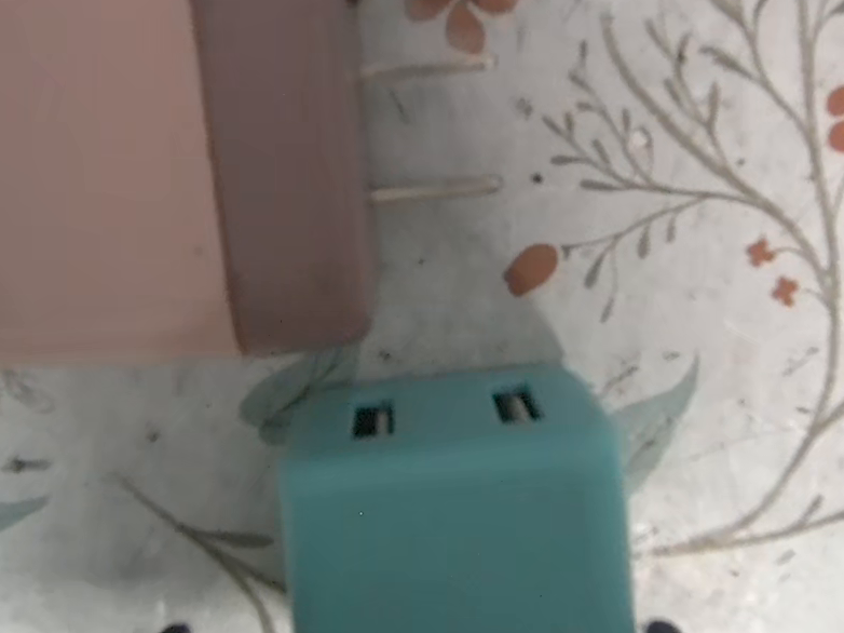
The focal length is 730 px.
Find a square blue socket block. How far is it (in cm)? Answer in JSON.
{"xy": [451, 483], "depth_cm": 7.9}
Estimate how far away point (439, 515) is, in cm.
8.0
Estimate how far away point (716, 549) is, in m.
0.112
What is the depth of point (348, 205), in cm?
7.5
